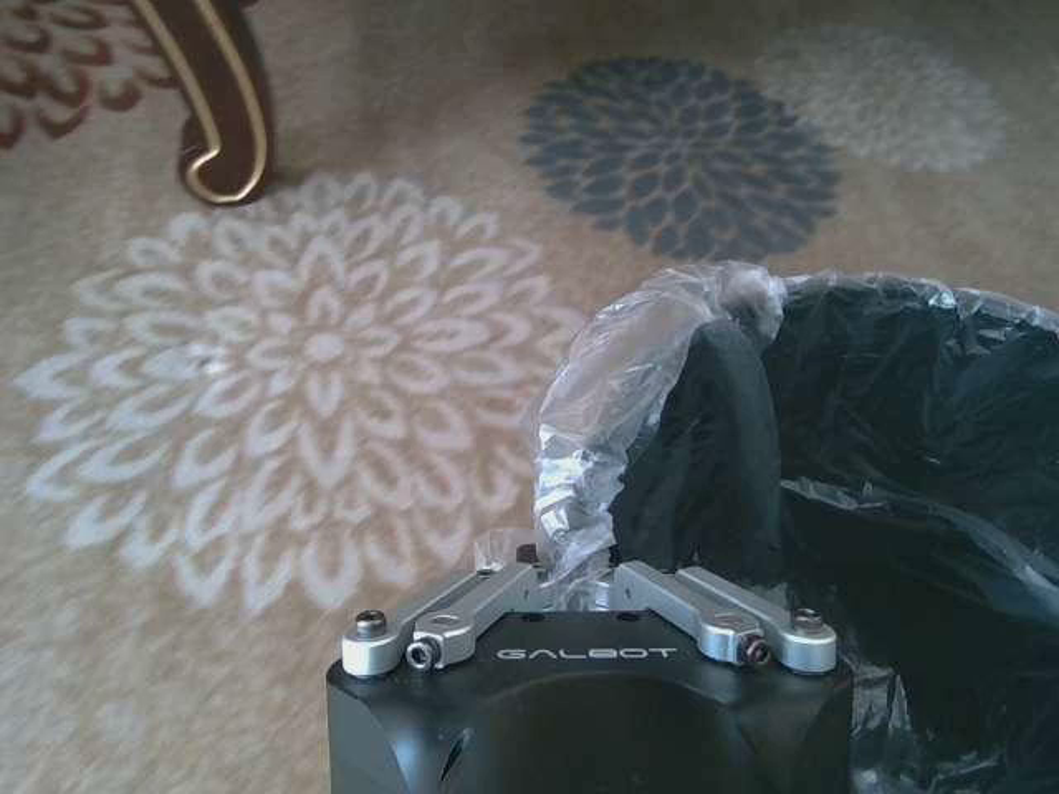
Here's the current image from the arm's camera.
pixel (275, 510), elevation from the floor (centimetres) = 0.0
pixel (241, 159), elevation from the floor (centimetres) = 5.1
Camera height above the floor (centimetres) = 46.1
